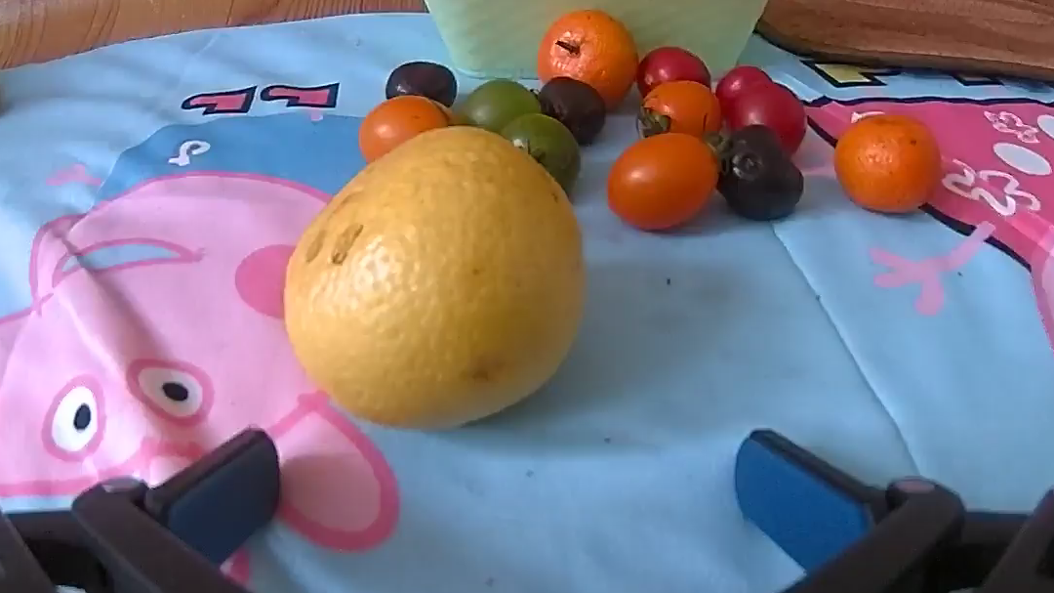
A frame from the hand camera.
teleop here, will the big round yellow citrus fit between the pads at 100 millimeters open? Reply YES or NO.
YES
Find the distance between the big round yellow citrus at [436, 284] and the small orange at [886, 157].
164 millimeters
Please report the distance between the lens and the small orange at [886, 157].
213 millimeters
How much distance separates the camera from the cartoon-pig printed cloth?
188 millimeters
